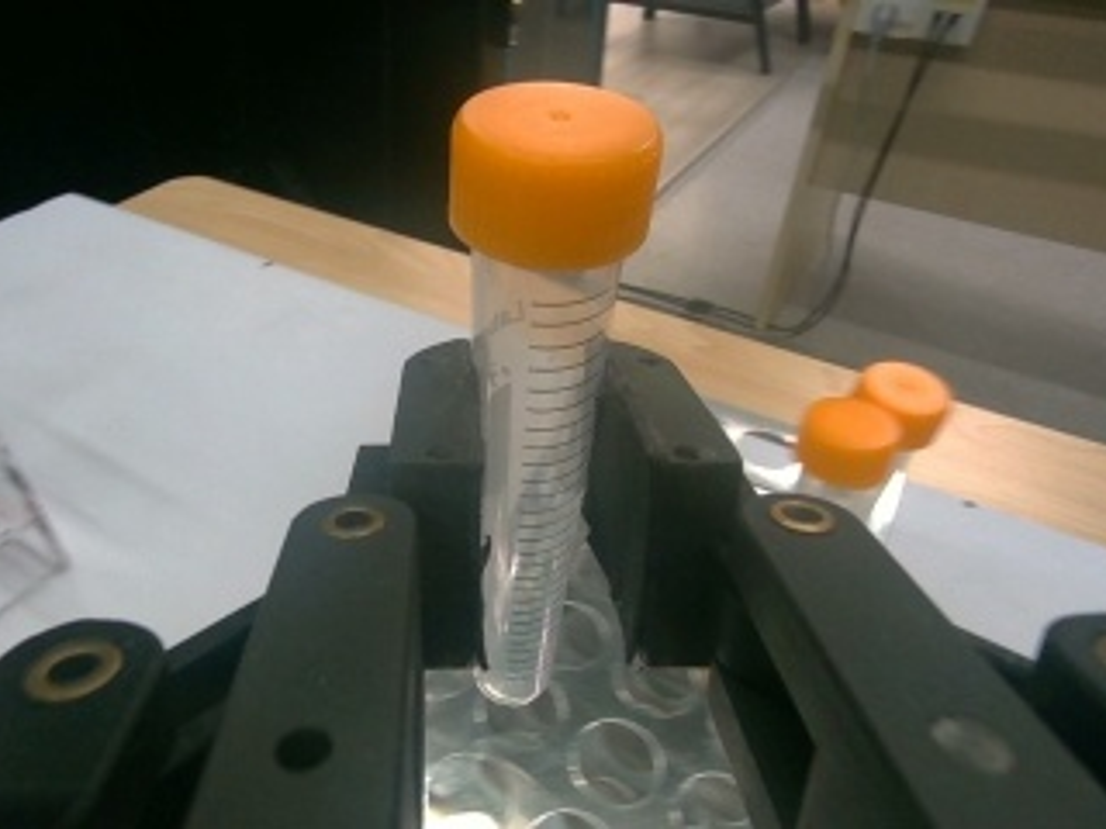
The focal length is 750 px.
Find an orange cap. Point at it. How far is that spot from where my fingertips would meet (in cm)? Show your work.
Where the fingertips would meet: at (539, 458), depth ≈ 11.2 cm
Orange cap: at (554, 143), depth ≈ 6.1 cm
Ahead = object depth − fingertip depth = 6.1 − 11.2 = -5.1 cm
Right of the fingertips ≈ -0.3 cm
Down from the fingertips ≈ -2.8 cm
Straight-line distance = √(ahead² + right² + down²) = √((-5.1)² + (-0.3)² + (-2.8)²) = 5.8 cm
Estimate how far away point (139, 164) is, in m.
1.30
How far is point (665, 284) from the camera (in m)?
1.77
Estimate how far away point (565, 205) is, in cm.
6.2
